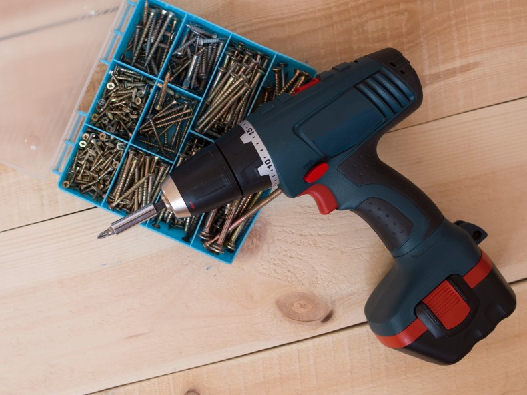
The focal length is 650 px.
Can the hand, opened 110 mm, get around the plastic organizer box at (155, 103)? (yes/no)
No.
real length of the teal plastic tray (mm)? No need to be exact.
161 mm.
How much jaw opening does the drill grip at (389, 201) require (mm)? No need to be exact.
43 mm.
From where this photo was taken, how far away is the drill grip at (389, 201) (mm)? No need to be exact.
459 mm.
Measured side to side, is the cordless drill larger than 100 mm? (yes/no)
Yes.
